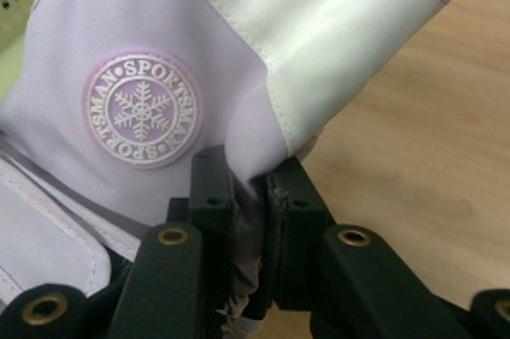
Query: Before the grasp: does the round badge fit within a 0.04 m grip aperture?
Result: Yes
